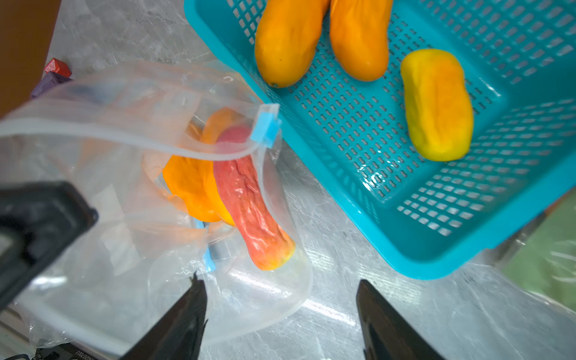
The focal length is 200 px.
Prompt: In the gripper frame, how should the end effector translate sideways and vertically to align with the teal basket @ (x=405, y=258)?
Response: It's 97mm to the right and 38mm down.

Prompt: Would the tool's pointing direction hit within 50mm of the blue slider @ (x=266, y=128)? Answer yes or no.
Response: No

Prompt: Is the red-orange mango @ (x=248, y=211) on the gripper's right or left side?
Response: Left, I think.

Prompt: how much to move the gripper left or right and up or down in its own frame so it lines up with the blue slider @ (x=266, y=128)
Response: You'd move 8mm to the left and 64mm up.

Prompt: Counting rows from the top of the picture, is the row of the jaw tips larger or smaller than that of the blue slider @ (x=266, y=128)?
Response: The row number is larger for the jaw tips.

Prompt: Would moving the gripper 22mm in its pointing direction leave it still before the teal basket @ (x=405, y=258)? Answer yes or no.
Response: Yes

